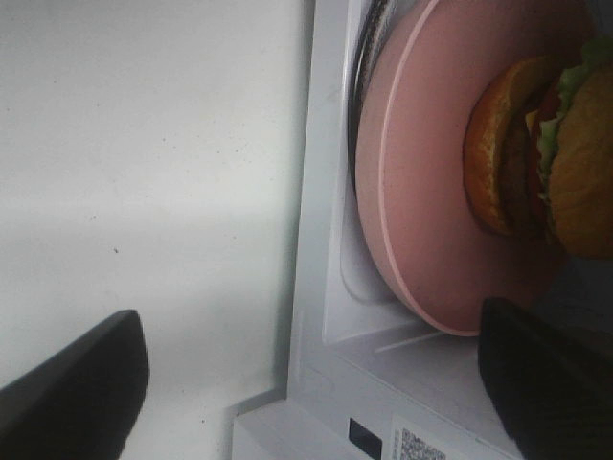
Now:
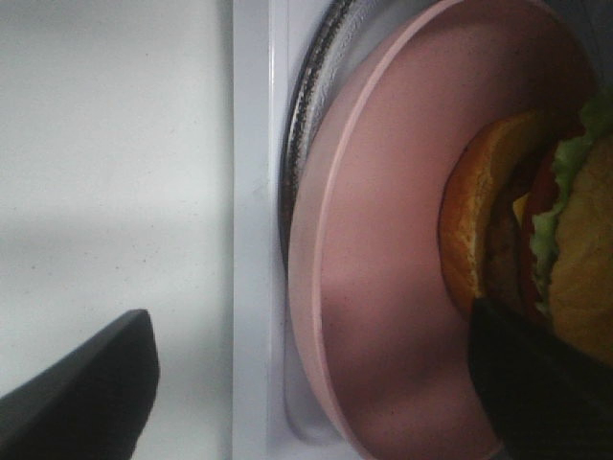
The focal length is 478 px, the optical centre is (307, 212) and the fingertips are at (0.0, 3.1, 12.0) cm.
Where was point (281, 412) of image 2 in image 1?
[339, 271]
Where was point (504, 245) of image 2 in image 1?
[516, 151]
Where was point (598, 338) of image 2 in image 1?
[584, 214]
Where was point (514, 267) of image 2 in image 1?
[523, 168]
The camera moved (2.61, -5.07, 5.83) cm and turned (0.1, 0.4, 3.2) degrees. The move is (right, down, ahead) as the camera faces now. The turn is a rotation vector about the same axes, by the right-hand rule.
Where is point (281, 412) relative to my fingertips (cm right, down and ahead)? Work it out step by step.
Same point in image 1: (339, 271)
Lens distortion: small
Corrected for the turn = (339, 271) rotated by (-0.1, -0.4, -3.2) degrees = (339, 270)
Shift in y = 270 - 412 = -142 px
Pixels from centre = 270 - 212 = 58 px
Depth = (focal length * move down - pixels from centre * move ahead) / shift = (478 * (-5.07) - 58 * 5.83) / (-142) = (-2423.46 - 338.14) / (-142) = -2761.6 / (-142) = 19.4 cm
Right of the camera = (x - centre x) * depth / focal length = (281 - 307) * 19.4 / 478 = -1.1 cm
Down from the camera = (y - centre y) * depth / focal length = (412 - 212) * 19.4 / 478 = 8.1 cm
From the fingertips = (right, down, depth) - fingertips = (-1.1, 8.1, 19.4) - (0.0, 3.1, 12.0) = (-1.1, 5.0, 7.4) cm
Between the fingers? no
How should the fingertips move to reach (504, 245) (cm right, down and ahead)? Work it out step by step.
Same point in image 1: (516, 151)
Lens distortion: small
Corrected for the turn = (516, 151) rotated by (-0.1, -0.4, -3.2) degrees = (508, 141)
Shift in y = 141 - 245 = -104 px
Pixels from centre = 141 - 212 = -71 px
Depth = (focal length * move down - pixels from centre * move ahead) / shift = (478 * (-5.07) - (-71) * 5.83) / (-104) = (-2423.46 - (-413.93)) / (-104) = -2009.53 / (-104) = 19.3 cm
Right of the camera = (x - centre x) * depth / focal length = (504 - 307) * 19.3 / 478 = 8.0 cm
Down from the camera = (y - centre y) * depth / focal length = (245 - 212) * 19.3 / 478 = 1.3 cm
From the fingertips = (right, down, depth) - fingertips = (8.0, 1.3, 19.3) - (0.0, 3.1, 12.0) = (8.0, -1.8, 7.3) cm
Between the fingers? no
